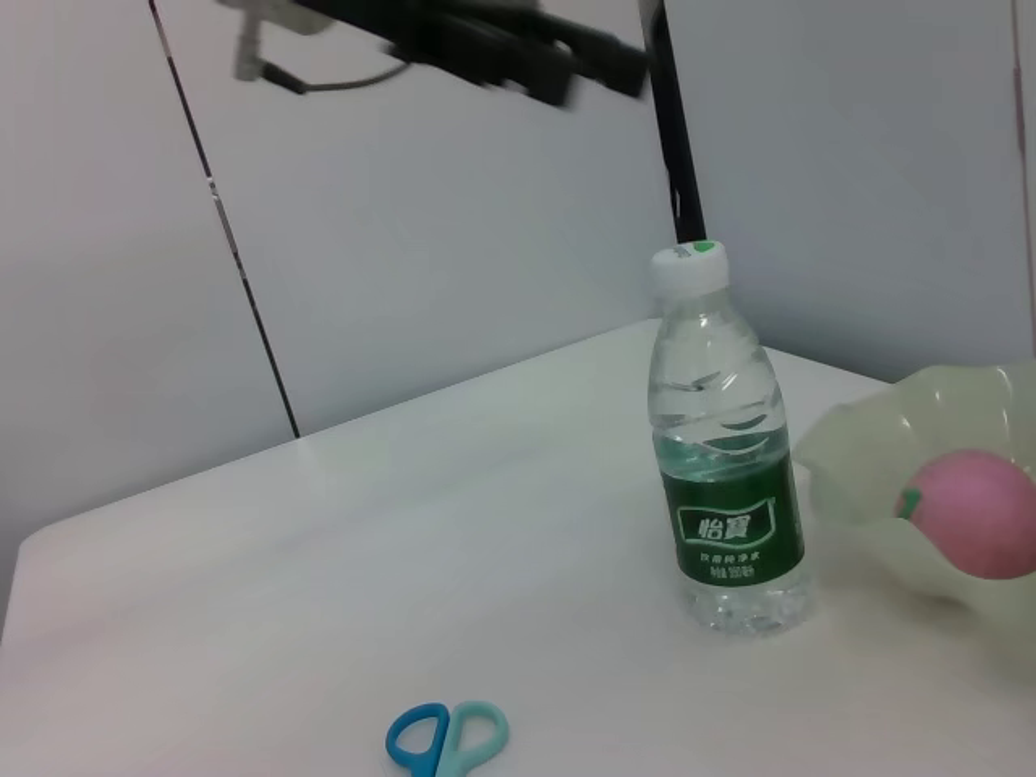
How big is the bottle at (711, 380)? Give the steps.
Physical size: about 17.9 cm
Edges: (691, 243), (750, 633)
Size in the image = sqrt((750 - 691)^2 + (633 - 243)^2) = 394 px
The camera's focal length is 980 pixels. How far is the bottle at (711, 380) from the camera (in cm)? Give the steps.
Depth = focal length * physical size / size in the image = 980 * 17.9 / 394 = 44.5 cm
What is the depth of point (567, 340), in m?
0.930
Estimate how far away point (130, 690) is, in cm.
52.5
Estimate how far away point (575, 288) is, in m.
0.917
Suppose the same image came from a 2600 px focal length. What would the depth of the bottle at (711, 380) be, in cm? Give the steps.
Depth = focal length * physical size / size in the image = 2600 * 17.9 / 394 = 118.1 cm
